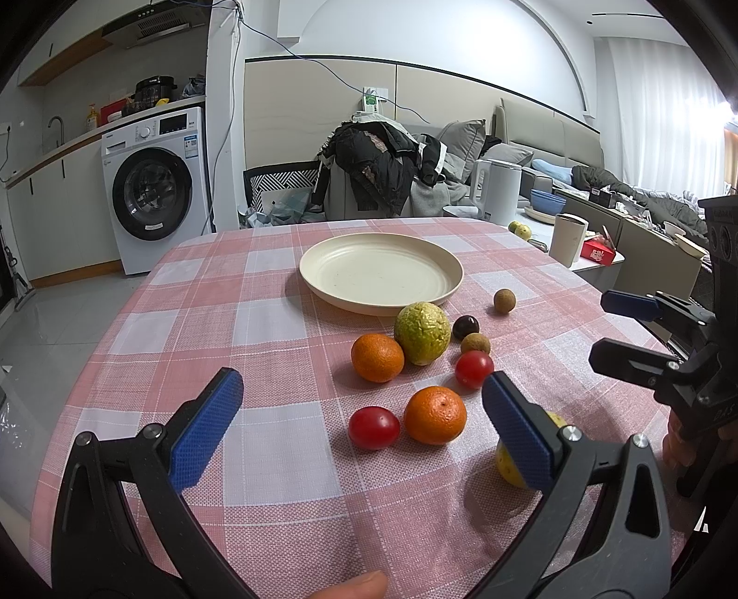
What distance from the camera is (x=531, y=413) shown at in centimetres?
7.7

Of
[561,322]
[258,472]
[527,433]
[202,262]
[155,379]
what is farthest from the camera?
[202,262]

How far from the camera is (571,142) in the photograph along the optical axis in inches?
85.73

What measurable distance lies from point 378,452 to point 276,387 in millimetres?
94

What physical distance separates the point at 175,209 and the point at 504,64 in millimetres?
2811

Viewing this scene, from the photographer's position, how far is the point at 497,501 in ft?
0.435

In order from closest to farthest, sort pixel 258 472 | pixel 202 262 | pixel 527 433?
pixel 527 433 → pixel 258 472 → pixel 202 262

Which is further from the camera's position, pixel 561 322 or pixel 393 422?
pixel 561 322

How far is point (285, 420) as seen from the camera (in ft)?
0.606

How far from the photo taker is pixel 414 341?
0.221 m

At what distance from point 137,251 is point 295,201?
1.141 meters

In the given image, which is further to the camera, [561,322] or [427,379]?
[561,322]

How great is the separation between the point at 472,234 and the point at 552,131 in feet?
8.796

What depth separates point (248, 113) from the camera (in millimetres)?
1462

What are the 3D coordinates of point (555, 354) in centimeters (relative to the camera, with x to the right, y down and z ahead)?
(19.5, 6.0, 25.1)

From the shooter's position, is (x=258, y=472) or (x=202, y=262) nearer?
(x=258, y=472)

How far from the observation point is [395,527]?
12.3 centimetres

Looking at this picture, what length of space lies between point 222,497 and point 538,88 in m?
3.293

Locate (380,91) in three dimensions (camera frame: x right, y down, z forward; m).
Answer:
(0.093, -1.465, 1.630)

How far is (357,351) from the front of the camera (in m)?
0.210

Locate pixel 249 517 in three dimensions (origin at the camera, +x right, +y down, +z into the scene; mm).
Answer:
(-68, 127, 119)

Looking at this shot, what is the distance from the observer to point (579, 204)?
1.158 m

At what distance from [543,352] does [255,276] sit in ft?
1.199
